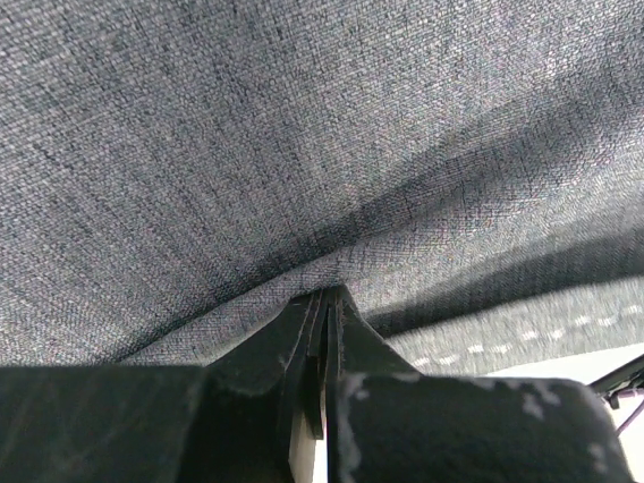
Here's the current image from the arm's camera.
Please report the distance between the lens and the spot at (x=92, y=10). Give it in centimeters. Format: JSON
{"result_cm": 7.8}
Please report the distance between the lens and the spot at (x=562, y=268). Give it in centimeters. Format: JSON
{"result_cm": 19.4}
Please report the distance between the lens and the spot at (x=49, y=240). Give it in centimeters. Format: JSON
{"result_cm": 10.4}
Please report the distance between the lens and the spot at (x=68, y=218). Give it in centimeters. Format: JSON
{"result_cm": 10.2}
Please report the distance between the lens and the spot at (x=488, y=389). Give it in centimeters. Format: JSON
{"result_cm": 3.2}
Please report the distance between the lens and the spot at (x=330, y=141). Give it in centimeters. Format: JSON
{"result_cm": 11.2}
